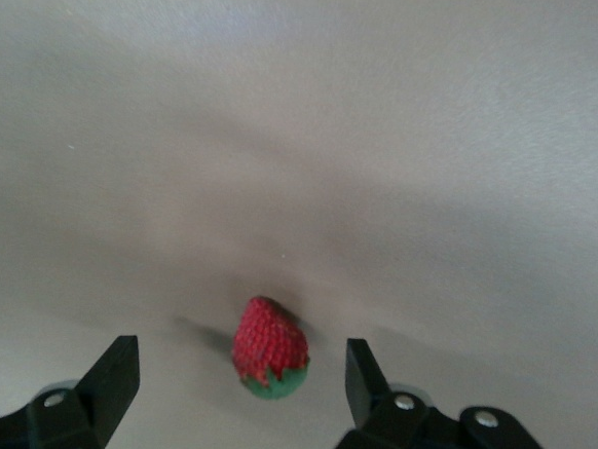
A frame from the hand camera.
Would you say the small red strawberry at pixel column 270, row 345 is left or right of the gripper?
I'd say right.
